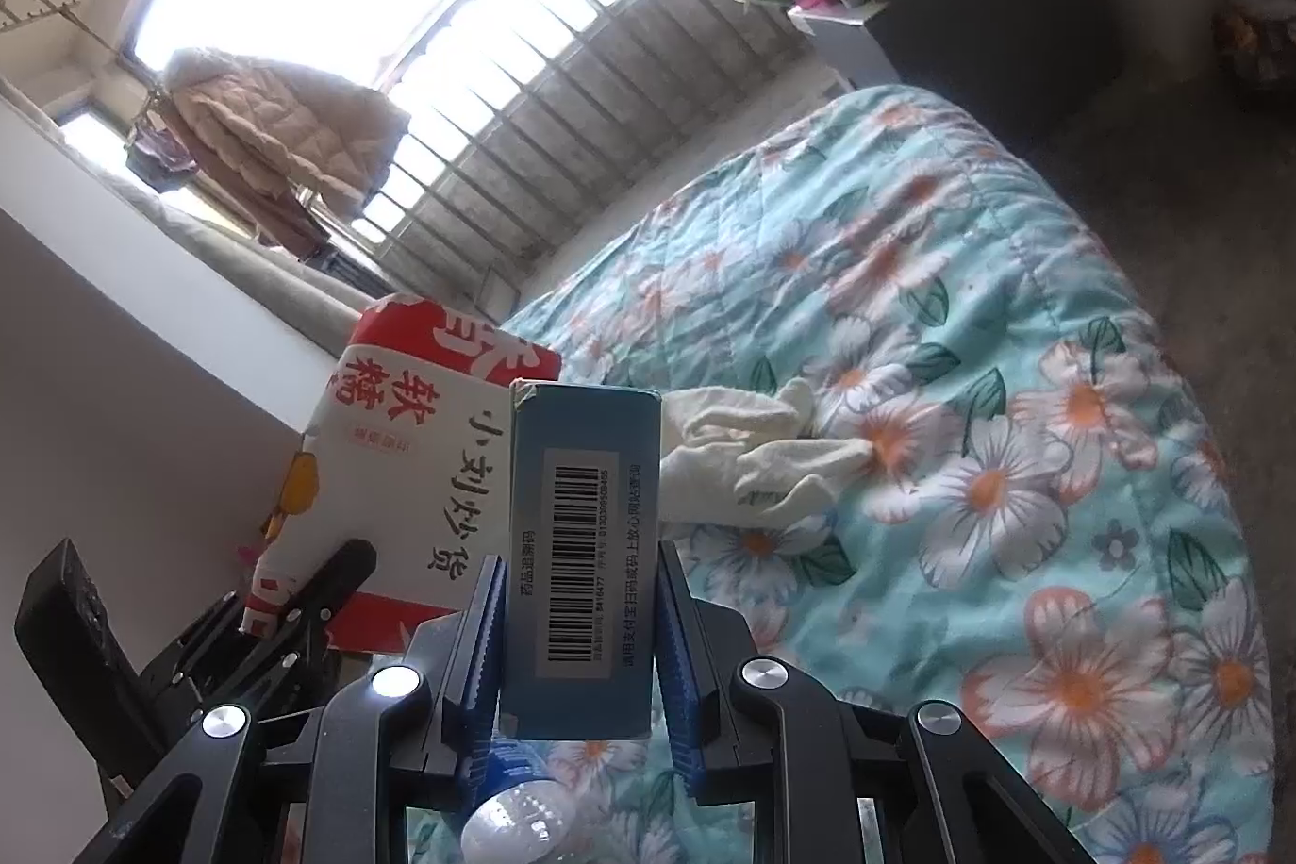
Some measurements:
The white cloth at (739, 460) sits twenty-five centimetres from the camera.
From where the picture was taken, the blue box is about ten centimetres away.
